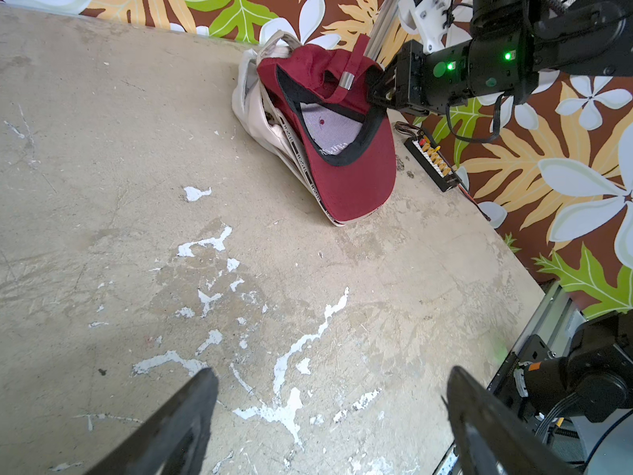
Distance the end effector must still advance to draw level with the strap at pixel (355,60)?
392 mm
How much up-down offset separates the strap at pixel (355,60) from the TCP's approach line in the tool frame?
124 mm up
Does the end effector need a leftward or rightward shift to align with the strap at pixel (355,60)?
Right
